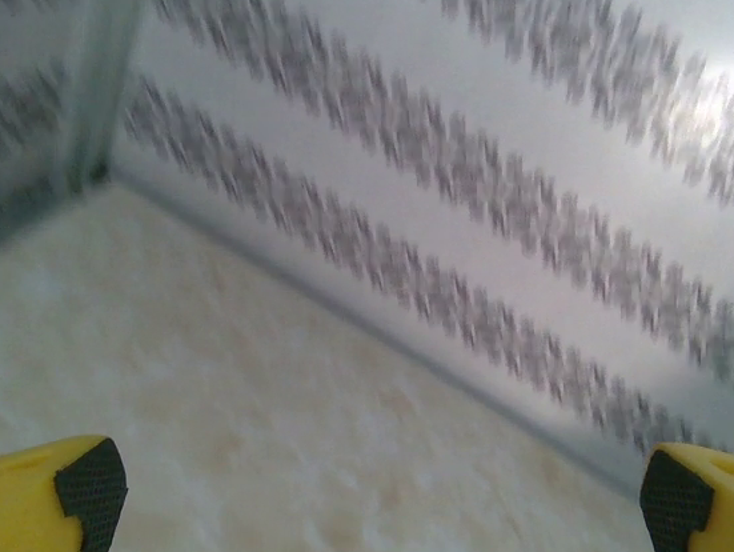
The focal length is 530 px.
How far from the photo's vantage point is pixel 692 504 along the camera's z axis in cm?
7.9

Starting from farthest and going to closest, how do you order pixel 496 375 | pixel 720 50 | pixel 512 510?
pixel 496 375 → pixel 512 510 → pixel 720 50

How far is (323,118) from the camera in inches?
18.73

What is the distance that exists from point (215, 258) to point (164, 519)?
25.9 centimetres

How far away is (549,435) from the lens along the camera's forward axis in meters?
0.592

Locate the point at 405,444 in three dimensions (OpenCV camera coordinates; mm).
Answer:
(36, 157, 489)

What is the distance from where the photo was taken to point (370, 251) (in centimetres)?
54.1

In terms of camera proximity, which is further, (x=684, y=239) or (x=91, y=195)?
(x=91, y=195)

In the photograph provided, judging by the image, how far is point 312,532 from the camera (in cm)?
39.3

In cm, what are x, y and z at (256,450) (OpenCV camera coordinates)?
(-8.8, 13.8, 41.7)

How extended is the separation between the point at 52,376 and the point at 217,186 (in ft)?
0.803

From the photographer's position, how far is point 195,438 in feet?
1.314

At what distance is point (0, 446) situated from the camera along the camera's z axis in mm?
338

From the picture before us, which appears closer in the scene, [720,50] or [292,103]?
[720,50]

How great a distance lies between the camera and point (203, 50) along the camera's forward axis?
18.48 inches

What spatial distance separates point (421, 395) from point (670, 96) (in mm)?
348

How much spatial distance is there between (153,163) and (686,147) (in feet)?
1.637

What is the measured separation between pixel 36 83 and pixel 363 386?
39.3 cm

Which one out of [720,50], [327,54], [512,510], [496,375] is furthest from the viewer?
[496,375]

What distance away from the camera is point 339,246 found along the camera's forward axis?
1.797 feet

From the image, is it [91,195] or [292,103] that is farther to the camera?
[91,195]

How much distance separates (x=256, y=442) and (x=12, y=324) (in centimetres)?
20.4

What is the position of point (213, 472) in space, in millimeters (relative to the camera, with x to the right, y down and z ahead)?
(-113, 146, 389)
